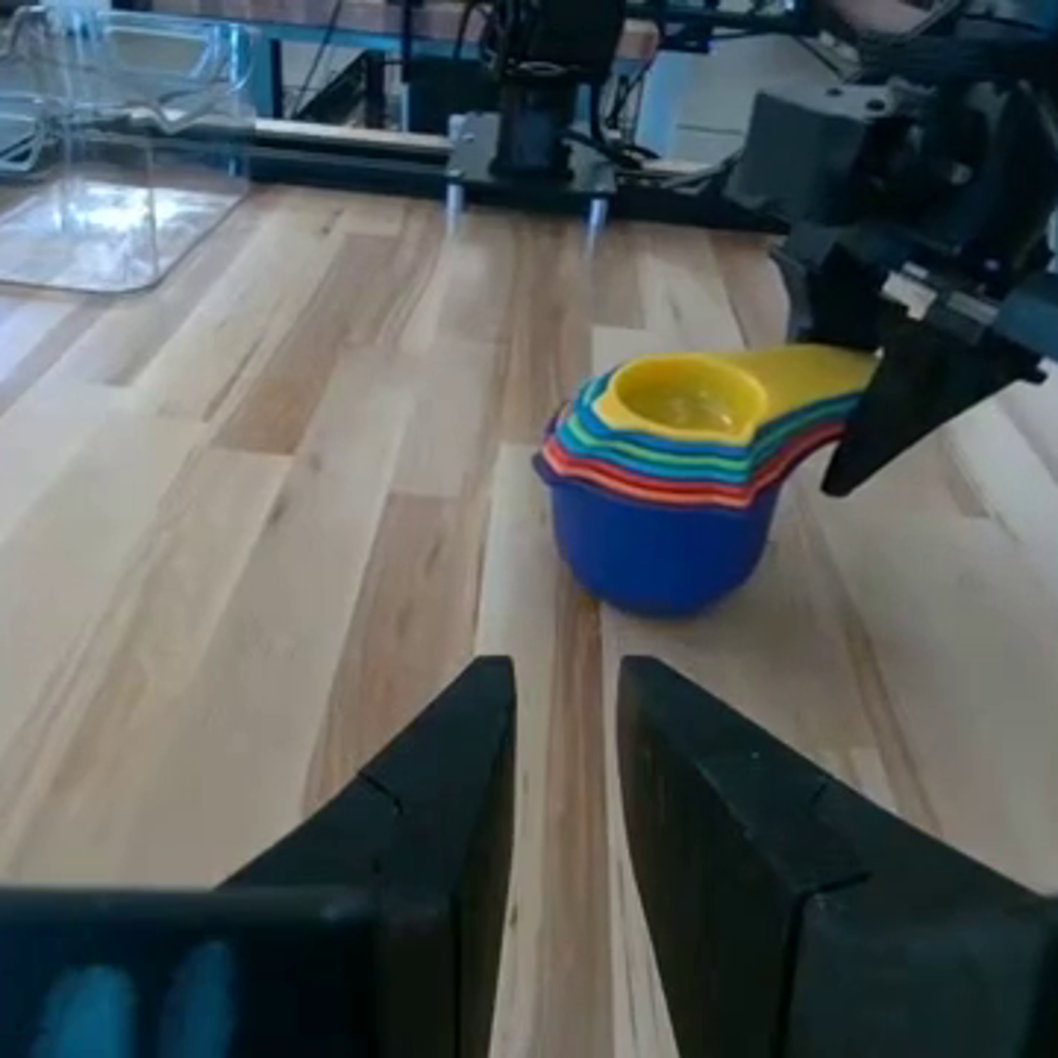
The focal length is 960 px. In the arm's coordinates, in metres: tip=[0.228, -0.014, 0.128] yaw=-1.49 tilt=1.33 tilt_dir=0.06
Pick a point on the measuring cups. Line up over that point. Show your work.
Measuring cups: at (677, 471)
Going straight down, the gripper lands: below the picture
Error right in the picture: about 0.055 m
Error up in the picture: about 0.188 m
Picture right, in the arm's axes = (cos(yaw), sin(yaw)) = (cos(-1.49), sin(-1.49)) = (0.081, -0.997)
Picture up, in the arm's axes = (-sin(yaw), cos(yaw)) = (0.997, 0.081)
Move = error right * picture right + error up * picture up = 0.055 * (0.081, -0.997) + 0.188 * (0.997, 0.081) = (0.192, -0.040) m
Goal = tip + move = (0.228, -0.014) + (0.192, -0.040) = (0.420, -0.054) m
Distance to move = sqrt(0.192^2 + (-0.040)^2) = 0.196 m
Lined up before the move (within 0.02 m)? 0.196 >= 0.02, so no
